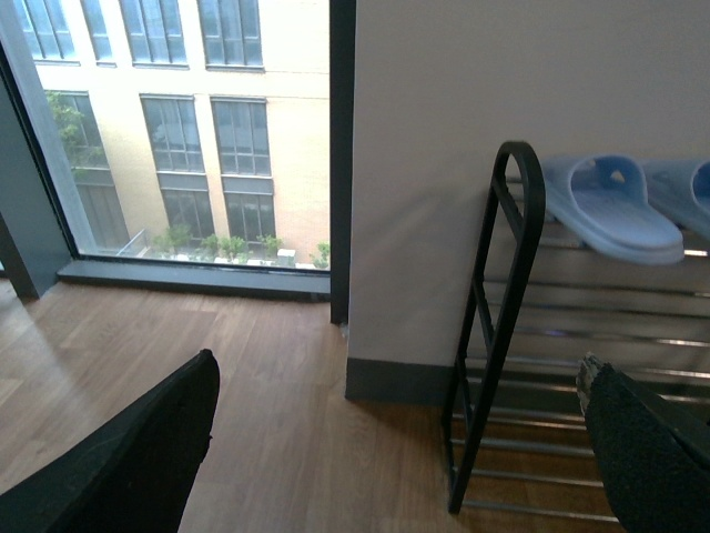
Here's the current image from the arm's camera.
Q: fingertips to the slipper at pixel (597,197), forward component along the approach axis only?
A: 13.9in
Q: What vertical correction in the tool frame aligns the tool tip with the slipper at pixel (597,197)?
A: 3.5in down
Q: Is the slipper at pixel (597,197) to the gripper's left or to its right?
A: right
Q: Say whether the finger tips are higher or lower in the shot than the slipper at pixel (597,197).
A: lower
